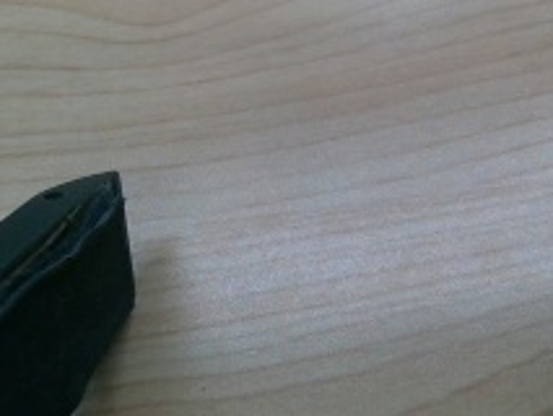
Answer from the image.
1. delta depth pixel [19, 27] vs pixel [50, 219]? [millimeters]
54 millimetres.
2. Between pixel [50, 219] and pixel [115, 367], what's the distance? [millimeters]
34 millimetres.
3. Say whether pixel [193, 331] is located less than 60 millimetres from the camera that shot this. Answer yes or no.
No.
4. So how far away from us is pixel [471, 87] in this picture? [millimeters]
111 millimetres.
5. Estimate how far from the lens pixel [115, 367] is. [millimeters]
98 millimetres.
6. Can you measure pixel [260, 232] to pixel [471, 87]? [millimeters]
52 millimetres.
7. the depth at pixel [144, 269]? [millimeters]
104 millimetres.
